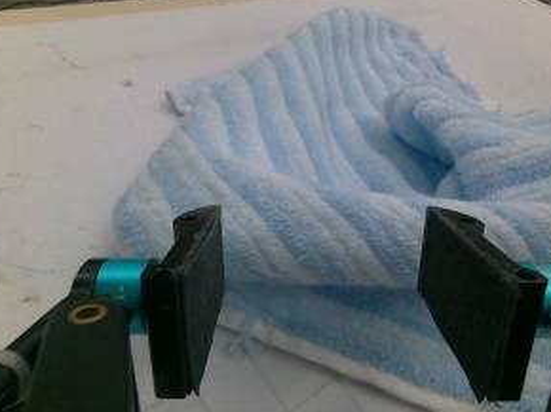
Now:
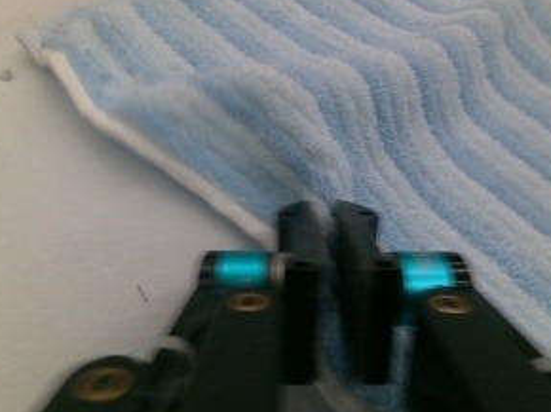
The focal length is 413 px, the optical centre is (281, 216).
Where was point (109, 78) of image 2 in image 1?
[203, 91]
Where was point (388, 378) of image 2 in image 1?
on the gripper
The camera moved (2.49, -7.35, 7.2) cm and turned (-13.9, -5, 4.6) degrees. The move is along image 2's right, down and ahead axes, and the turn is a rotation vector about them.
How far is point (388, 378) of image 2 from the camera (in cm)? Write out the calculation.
Same point in image 1: it moves with the camera, so can't triangulate
Estimated depth ~ 7.8 cm
